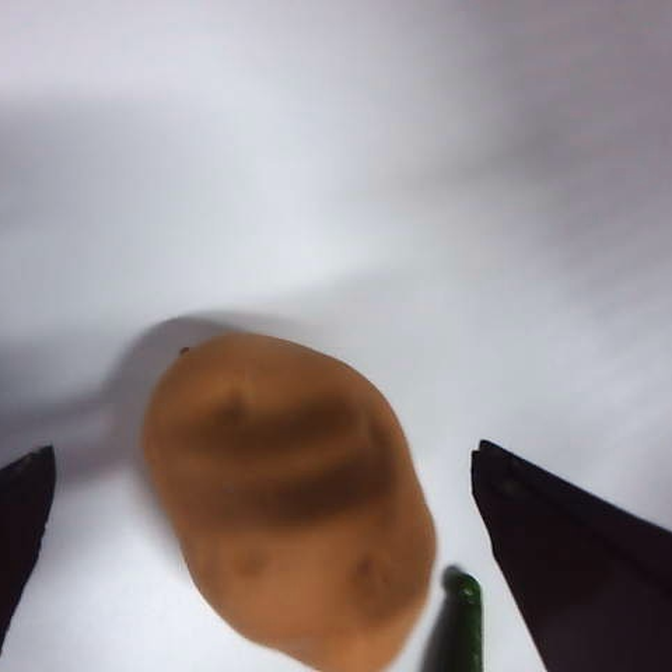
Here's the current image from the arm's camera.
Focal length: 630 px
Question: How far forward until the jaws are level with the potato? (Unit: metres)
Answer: About 0.012 m, forward only.

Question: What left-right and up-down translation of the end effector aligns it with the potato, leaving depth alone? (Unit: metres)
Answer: Jog 0.005 m to the right and 0.012 m down.

